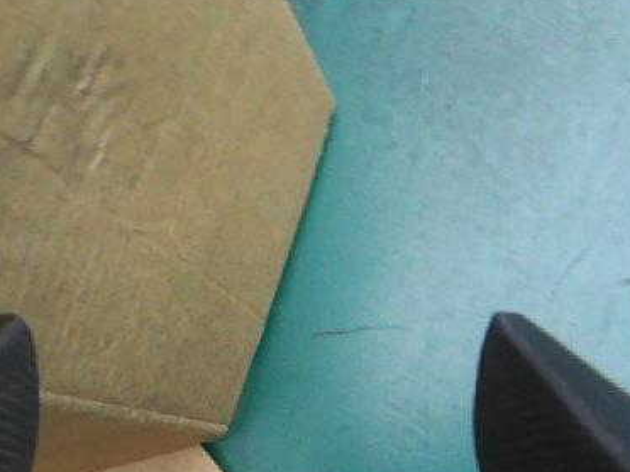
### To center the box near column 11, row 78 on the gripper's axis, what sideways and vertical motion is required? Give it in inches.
The alignment correction needed for the box near column 11, row 78 in the tool frame is 1.3 in left and 1.7 in up.

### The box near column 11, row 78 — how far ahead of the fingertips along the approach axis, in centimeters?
It's 0.9 cm.

